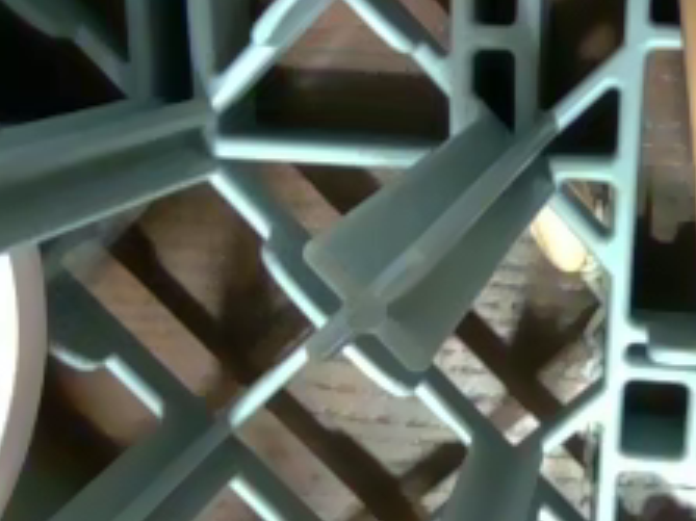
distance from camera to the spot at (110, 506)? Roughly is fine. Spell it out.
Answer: fifteen centimetres
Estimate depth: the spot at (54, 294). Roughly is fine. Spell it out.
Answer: eighteen centimetres
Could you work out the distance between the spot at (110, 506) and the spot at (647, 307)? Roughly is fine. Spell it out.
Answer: nine centimetres
